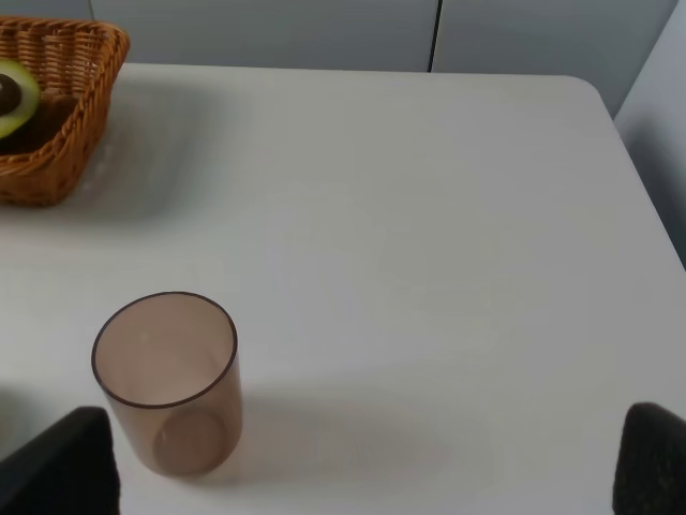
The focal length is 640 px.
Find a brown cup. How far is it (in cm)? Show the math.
Location: (165, 351)
Edges: (159, 292), (173, 475)
Apparent span = sqrt((173 - 159)^2 + (475 - 292)^2) = 184 px
Actual span ≈ 10.4 cm
Distance from the camera = focal length * actual span / apparent span = 640 * 10.4 / 184 = 36.2 cm
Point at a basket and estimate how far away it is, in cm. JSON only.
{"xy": [72, 56], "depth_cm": 57.5}
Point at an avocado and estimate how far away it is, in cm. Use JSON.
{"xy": [19, 91], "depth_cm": 52.1}
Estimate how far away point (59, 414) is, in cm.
39.5
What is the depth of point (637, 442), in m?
0.111
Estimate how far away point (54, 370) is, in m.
0.415
